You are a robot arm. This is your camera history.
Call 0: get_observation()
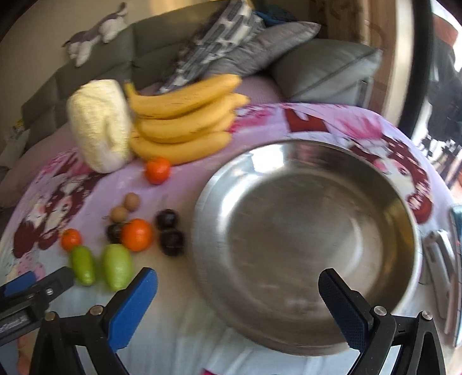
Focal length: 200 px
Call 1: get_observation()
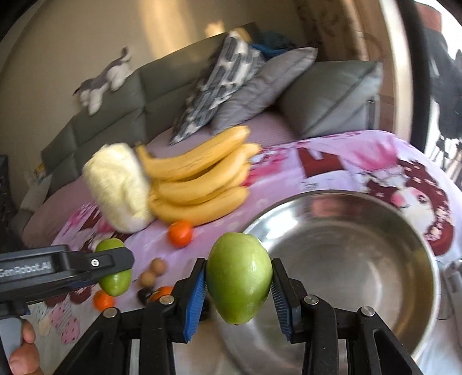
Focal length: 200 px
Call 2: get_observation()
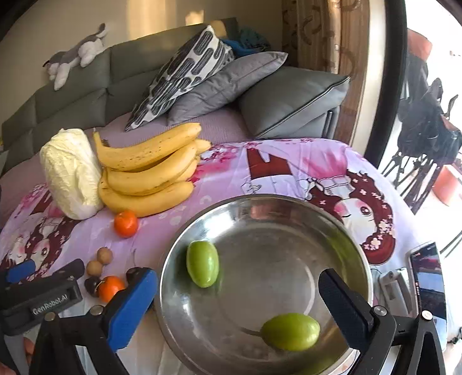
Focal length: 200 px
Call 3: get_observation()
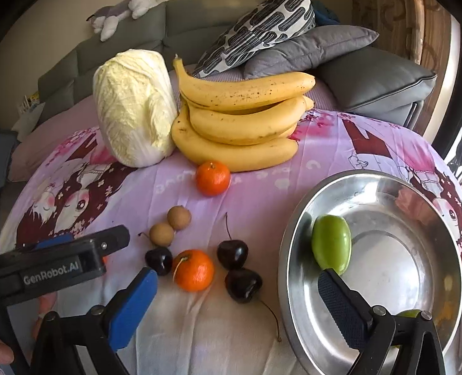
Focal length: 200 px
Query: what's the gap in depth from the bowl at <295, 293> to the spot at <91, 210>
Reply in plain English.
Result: Roughly 10.3 centimetres.
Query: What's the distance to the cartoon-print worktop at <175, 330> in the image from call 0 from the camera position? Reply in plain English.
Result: Approximately 12.7 centimetres.
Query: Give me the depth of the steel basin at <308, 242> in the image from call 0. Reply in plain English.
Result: Close to 17.7 centimetres.
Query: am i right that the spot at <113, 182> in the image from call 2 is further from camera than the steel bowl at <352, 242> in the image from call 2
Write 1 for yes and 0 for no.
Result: 1
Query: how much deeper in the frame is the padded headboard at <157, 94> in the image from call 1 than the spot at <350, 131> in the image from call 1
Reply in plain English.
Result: 62.0 centimetres behind.
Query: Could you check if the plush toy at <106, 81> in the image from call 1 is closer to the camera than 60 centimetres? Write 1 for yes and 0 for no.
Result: 0
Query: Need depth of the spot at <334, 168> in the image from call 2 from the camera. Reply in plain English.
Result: Its depth is about 35.2 centimetres.
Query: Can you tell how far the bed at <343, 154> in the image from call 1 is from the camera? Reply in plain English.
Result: 33.6 centimetres.
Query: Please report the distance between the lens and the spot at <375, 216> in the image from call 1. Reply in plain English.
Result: It's about 18.6 centimetres away.
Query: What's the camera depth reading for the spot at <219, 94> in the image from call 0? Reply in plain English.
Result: The depth is 28.7 centimetres.
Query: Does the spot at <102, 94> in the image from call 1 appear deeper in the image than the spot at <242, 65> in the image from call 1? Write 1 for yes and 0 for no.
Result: 1
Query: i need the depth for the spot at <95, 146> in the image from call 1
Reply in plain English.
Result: I'd say 115.5 centimetres.
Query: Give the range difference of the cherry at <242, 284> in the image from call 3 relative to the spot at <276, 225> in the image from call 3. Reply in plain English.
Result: Estimated -5.2 centimetres.
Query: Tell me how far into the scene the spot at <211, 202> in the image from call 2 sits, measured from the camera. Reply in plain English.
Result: The camera is 30.5 centimetres from the spot at <211, 202> in the image from call 2.
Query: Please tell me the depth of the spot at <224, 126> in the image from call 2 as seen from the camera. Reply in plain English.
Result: Depth: 54.1 centimetres.
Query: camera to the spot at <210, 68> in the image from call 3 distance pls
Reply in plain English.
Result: Close to 48.9 centimetres.
